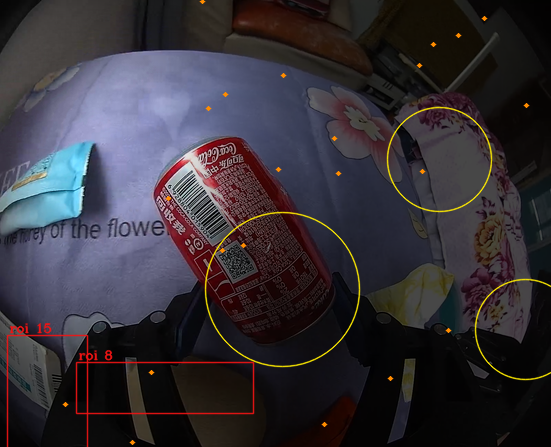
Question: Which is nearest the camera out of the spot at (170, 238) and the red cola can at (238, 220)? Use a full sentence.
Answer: Of the spot at (170, 238) and the red cola can at (238, 220), the one in front from the camera's view is the red cola can at (238, 220).

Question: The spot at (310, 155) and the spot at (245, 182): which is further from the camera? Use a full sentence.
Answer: Of the spot at (310, 155) and the spot at (245, 182), the more distant from the viewpoint is the spot at (310, 155).

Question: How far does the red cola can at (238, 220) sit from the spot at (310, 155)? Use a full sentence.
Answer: The distance from the spot at (310, 155) to the red cola can at (238, 220) is 130 mm.

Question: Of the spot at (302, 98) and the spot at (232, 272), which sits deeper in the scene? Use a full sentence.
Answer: When the spot at (302, 98) and the spot at (232, 272) are compared by camera distance, the farther is the spot at (302, 98).

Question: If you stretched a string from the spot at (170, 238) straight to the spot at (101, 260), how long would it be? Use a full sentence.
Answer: The vector from the spot at (170, 238) to the spot at (101, 260) has a length of 52 mm.

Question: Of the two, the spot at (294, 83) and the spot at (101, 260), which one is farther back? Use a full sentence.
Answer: When the spot at (294, 83) and the spot at (101, 260) are compared by camera distance, the farther is the spot at (294, 83).

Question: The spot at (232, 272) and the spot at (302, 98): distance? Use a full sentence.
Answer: Going straight from the spot at (232, 272) to the spot at (302, 98) covers 212 mm.

